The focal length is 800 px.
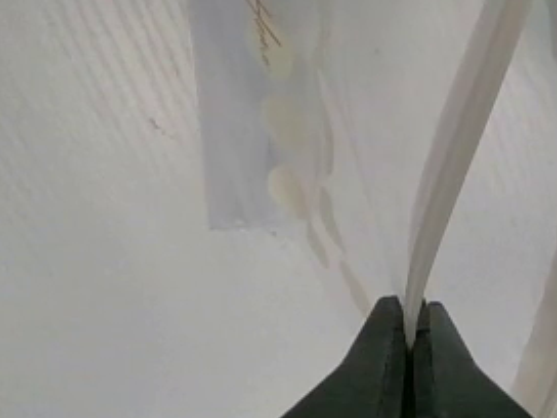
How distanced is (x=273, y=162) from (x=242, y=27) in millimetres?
44

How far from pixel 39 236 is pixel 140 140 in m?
0.049

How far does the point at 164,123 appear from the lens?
254mm

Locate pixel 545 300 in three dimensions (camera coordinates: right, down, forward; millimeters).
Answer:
(98, 34, 283)

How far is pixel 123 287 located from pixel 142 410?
5.6 cm

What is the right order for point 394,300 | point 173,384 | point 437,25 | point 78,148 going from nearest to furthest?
point 394,300
point 437,25
point 78,148
point 173,384

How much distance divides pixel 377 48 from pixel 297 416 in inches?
6.63

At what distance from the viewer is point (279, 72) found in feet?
0.800

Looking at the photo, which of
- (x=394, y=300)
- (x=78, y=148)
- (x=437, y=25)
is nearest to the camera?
(x=394, y=300)

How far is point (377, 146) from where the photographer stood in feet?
0.847

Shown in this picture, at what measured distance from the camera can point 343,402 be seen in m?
0.094

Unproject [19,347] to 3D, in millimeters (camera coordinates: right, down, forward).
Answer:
(-89, 48, 298)

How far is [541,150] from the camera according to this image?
0.253 metres

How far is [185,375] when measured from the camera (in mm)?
303

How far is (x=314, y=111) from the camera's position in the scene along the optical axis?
251 millimetres

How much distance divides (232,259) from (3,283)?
0.076 metres

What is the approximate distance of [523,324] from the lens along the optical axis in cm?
28.8

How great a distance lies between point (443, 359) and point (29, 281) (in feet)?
0.671

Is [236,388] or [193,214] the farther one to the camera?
[236,388]

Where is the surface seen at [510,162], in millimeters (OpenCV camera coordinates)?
(76, -15, 255)

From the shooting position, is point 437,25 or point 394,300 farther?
point 437,25

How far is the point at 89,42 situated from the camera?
242mm

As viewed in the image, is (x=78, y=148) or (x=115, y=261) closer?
(x=78, y=148)
